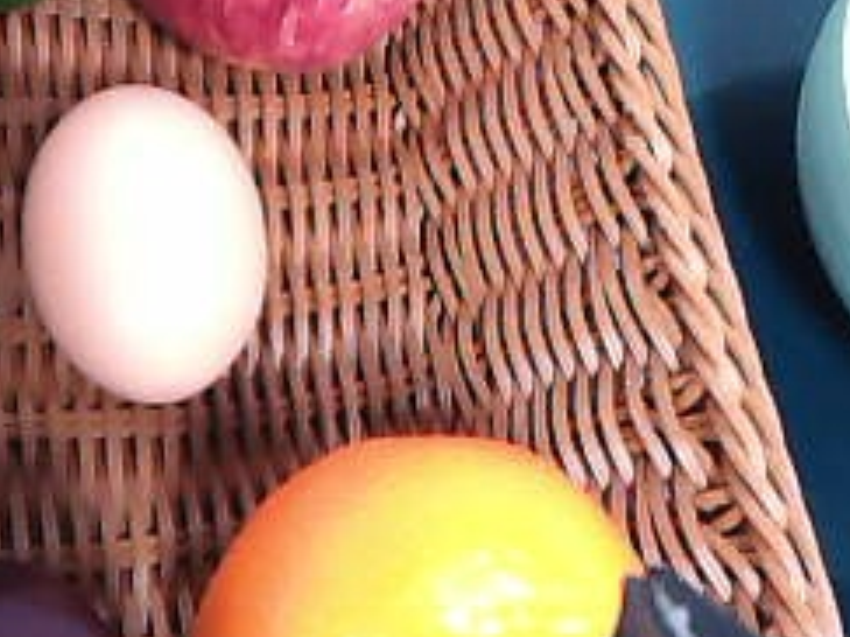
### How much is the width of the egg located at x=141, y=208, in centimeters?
I'd estimate 4.3 centimeters.

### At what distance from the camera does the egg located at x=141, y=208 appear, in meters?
Depth: 0.275 meters.

